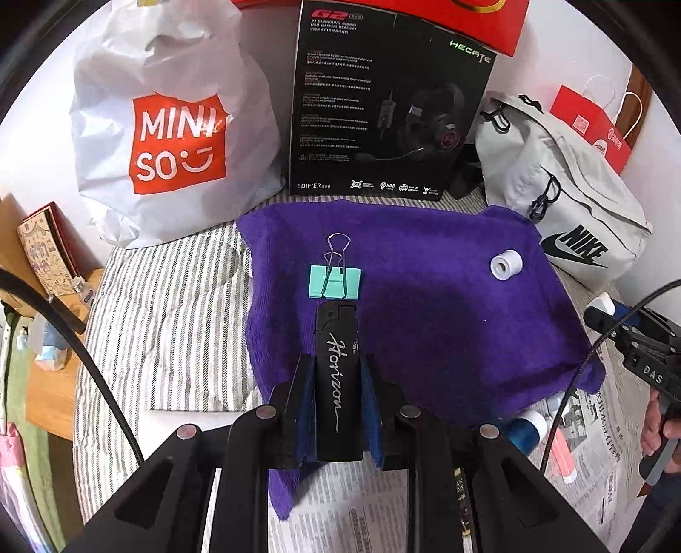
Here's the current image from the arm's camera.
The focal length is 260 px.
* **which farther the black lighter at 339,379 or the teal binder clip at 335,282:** The teal binder clip.
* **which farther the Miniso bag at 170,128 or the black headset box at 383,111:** The black headset box.
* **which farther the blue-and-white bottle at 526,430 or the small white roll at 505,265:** The small white roll.
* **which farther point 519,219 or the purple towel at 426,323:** Point 519,219.
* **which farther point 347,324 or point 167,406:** Point 167,406.
